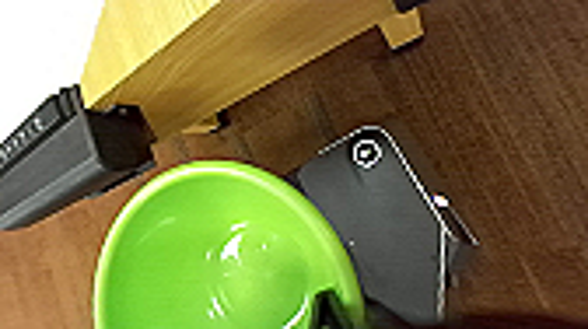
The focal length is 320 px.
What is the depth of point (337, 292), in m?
0.127
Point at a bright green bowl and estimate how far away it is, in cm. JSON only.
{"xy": [222, 253], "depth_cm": 17.7}
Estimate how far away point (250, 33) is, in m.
0.212
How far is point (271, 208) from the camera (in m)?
0.159
